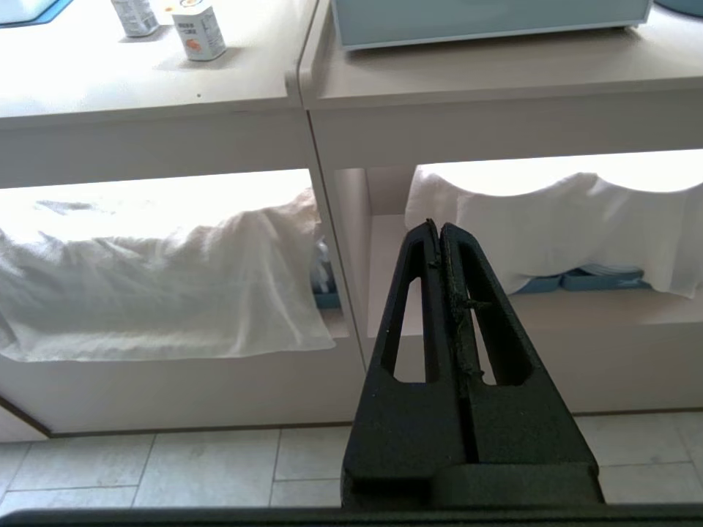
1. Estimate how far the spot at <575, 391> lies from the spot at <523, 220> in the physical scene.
49.9 centimeters
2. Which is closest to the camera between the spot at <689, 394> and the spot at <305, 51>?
the spot at <305, 51>
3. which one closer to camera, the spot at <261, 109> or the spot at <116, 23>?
the spot at <261, 109>
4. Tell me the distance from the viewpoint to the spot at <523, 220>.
79.8 centimeters
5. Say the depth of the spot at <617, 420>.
111.6 centimeters
